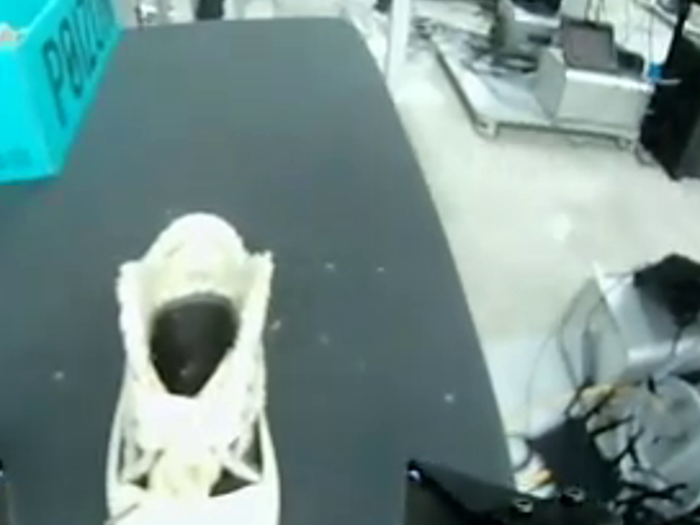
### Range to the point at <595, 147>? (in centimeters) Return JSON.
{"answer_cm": 208.7}

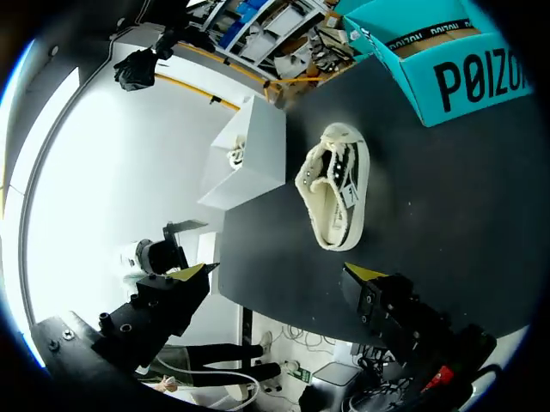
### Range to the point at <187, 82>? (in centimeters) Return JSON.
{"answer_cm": 170.1}

